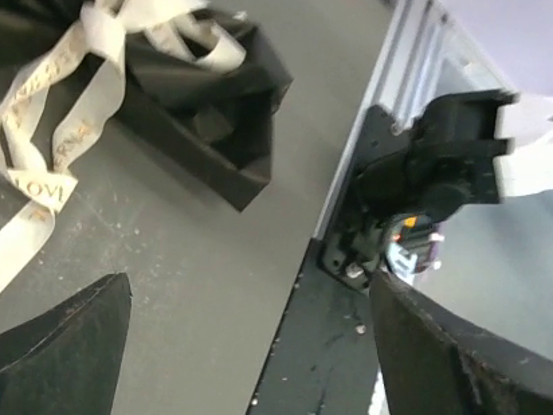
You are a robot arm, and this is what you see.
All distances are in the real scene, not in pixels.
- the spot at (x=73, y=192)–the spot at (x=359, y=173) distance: 10.8 inches
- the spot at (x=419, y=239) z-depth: 22.0 inches
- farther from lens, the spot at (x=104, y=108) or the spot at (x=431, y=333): the spot at (x=104, y=108)
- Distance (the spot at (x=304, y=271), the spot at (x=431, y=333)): 14.1 inches
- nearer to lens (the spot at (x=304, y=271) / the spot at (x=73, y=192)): the spot at (x=73, y=192)
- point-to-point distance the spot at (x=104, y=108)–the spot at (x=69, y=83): 1.7 inches
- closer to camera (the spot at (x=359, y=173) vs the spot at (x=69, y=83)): the spot at (x=69, y=83)
